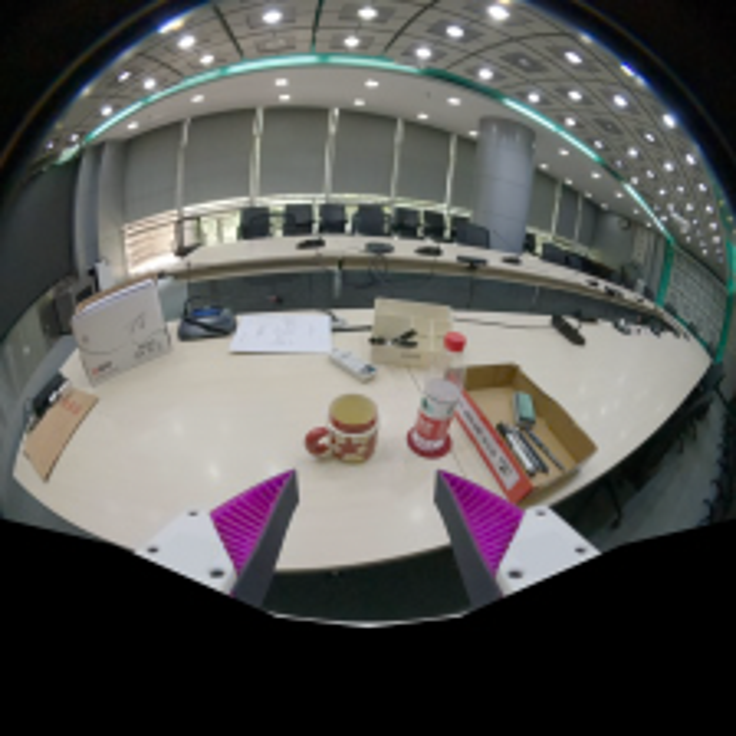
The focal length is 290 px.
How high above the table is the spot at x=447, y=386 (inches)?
6 in.

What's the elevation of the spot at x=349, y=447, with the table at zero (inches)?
2 in.

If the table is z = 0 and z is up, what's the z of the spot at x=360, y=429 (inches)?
3 in.

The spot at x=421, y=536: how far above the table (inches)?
0 in.

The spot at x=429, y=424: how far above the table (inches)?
3 in.

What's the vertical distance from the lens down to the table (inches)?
16 in.

